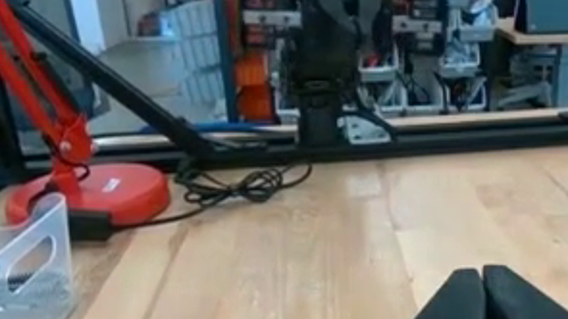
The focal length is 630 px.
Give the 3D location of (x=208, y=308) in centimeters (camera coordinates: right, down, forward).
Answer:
(-5.1, 10.7, 46.1)

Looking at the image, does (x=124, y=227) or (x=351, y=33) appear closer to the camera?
(x=351, y=33)

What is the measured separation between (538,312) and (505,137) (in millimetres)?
705

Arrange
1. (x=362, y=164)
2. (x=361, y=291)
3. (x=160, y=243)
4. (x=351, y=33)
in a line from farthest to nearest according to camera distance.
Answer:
(x=362, y=164) → (x=160, y=243) → (x=351, y=33) → (x=361, y=291)

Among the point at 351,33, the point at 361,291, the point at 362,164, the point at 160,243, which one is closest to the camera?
the point at 361,291

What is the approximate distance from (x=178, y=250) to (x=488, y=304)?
49.8cm

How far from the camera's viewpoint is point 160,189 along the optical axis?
26.00 inches

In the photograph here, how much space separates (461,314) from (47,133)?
0.60 meters

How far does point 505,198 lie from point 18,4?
50.6cm

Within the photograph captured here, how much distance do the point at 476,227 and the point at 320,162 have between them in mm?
254

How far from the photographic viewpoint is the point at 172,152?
781mm

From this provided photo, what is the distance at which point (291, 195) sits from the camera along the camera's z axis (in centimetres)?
66.3

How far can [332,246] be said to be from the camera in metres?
0.54

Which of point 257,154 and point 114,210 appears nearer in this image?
point 114,210

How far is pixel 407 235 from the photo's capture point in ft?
1.77

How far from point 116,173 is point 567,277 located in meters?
0.46

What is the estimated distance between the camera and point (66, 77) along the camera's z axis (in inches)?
31.56

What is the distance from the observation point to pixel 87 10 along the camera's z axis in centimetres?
521.1

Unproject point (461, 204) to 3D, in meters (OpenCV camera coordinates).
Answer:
(0.175, 0.045, 0.594)

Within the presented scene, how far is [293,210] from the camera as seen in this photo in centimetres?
62.2

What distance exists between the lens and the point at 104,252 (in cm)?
57.6

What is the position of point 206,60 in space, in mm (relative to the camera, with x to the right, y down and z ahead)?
(-330, -449, 2980)

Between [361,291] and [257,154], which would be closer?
[361,291]
